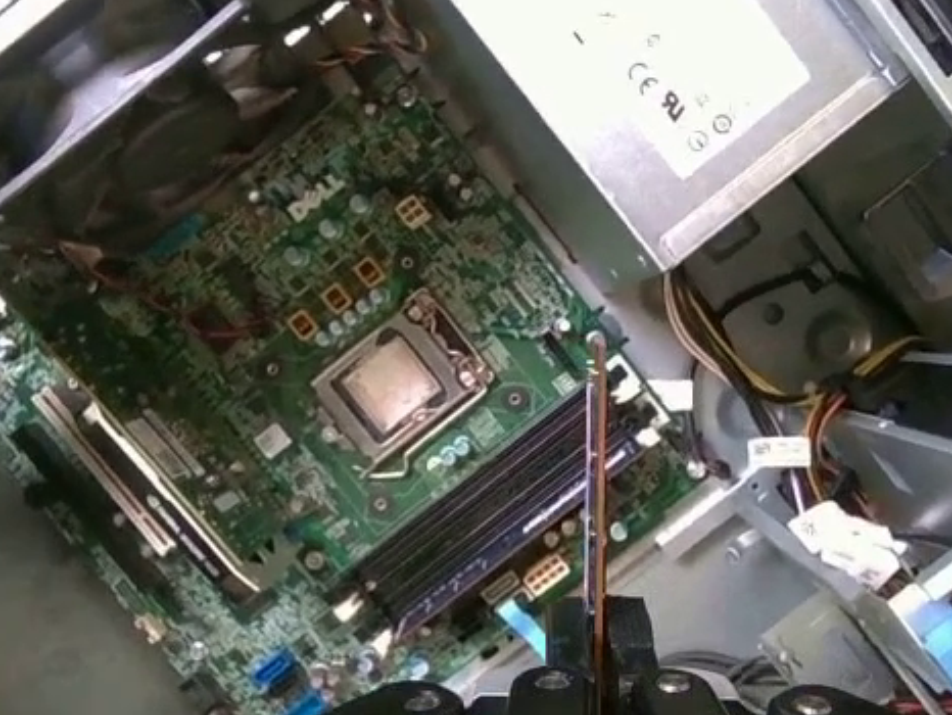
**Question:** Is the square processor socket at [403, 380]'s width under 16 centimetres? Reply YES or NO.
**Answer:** YES

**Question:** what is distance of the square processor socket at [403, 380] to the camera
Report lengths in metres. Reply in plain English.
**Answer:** The z-distance from the camera to the square processor socket at [403, 380] is 0.348 metres.

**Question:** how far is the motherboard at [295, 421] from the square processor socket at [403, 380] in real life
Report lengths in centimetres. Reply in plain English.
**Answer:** Going straight from the square processor socket at [403, 380] to the motherboard at [295, 421] covers 5.2 centimetres.

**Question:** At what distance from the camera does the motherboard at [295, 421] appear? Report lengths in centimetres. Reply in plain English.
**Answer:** The distance from the camera to the motherboard at [295, 421] is 35.3 centimetres.

